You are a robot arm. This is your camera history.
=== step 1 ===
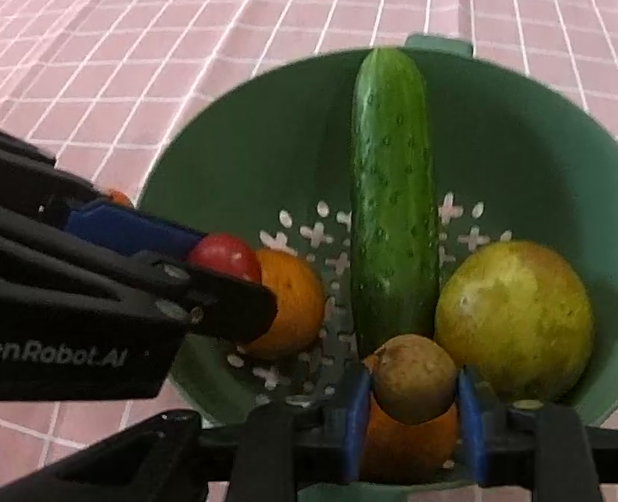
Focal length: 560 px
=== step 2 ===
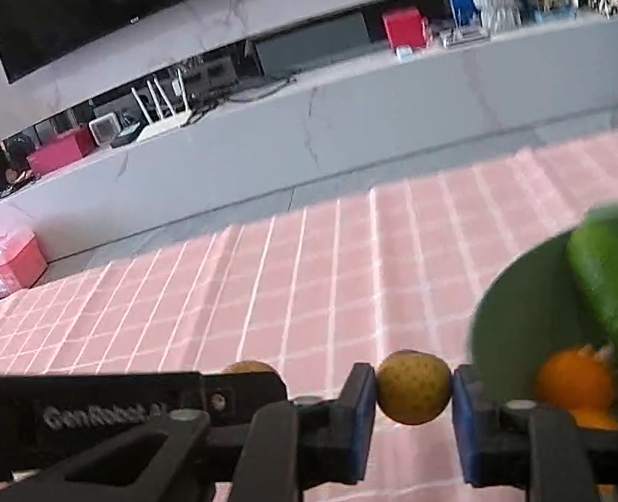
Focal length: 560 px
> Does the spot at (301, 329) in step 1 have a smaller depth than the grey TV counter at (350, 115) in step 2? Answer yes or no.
yes
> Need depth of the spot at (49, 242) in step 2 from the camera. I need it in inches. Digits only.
81.2
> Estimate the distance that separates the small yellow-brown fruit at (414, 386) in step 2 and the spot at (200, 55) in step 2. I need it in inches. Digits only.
78.1
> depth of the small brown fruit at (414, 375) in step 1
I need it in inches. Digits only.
5.4
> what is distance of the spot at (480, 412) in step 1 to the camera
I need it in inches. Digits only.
4.2
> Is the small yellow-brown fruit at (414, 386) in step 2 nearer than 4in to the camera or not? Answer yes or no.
no
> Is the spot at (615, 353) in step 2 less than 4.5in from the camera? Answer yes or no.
no
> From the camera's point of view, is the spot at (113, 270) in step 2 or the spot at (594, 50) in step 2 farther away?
spot at (594, 50) in step 2
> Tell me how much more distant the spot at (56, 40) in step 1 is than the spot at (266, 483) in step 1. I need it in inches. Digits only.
14.5
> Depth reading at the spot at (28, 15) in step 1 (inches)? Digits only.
19.5
